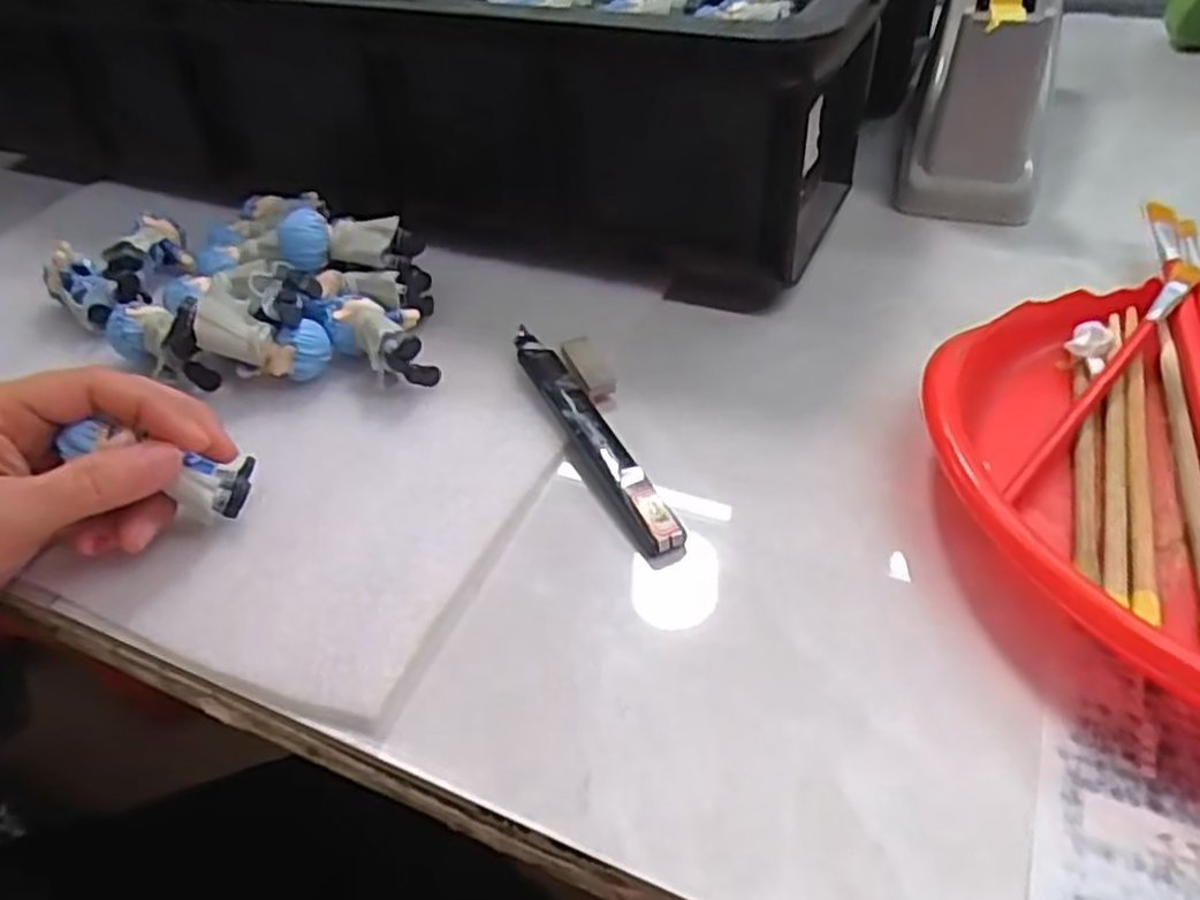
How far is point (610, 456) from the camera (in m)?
0.325
